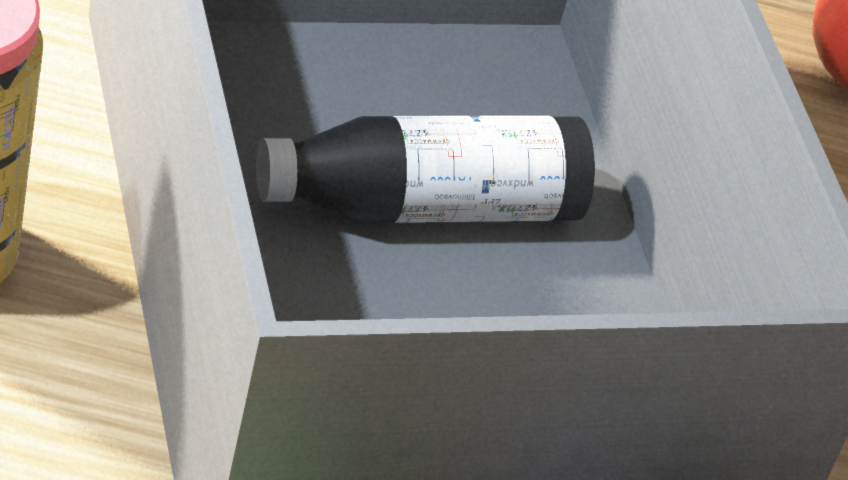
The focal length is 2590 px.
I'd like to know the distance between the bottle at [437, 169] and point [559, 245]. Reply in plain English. Close to 8 cm.
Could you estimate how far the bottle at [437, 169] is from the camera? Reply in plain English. The camera is 122 cm from the bottle at [437, 169].
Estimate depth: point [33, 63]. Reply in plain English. That's 109 cm.
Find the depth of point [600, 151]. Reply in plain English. I'd estimate 132 cm.
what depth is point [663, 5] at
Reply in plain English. About 125 cm.
